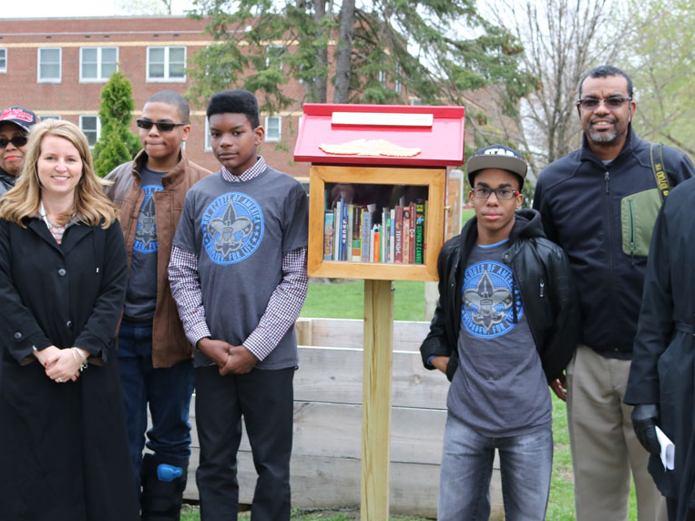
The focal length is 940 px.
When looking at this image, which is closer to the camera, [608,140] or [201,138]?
[608,140]

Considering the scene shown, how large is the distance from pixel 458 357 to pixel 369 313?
0.49m

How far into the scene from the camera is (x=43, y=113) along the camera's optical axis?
41.6 m

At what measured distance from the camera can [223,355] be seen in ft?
13.3

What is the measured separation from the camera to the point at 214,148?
427 centimetres

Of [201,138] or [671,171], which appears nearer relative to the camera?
[671,171]

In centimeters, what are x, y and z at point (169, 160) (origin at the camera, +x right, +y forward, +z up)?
(-87, 462, 49)

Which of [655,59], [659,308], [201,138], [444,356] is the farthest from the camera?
[201,138]

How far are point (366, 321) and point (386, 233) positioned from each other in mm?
407

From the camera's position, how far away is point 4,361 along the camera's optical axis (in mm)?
4051

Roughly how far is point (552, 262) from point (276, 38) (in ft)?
52.5

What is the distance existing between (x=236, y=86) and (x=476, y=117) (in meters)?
5.28

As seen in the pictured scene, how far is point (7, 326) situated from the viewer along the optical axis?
3.98 meters

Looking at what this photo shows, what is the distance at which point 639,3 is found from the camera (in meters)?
17.4

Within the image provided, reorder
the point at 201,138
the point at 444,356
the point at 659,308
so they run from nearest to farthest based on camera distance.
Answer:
the point at 659,308, the point at 444,356, the point at 201,138

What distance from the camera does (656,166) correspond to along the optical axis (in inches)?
154

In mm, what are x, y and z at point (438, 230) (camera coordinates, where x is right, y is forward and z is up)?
(393, 4066, 127)

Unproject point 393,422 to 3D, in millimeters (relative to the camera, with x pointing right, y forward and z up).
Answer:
(266, 5352, -926)

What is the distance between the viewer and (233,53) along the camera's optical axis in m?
19.2

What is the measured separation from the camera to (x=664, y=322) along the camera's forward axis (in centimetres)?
341

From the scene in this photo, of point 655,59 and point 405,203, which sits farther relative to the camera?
point 655,59

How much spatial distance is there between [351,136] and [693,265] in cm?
157

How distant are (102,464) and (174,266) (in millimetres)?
930
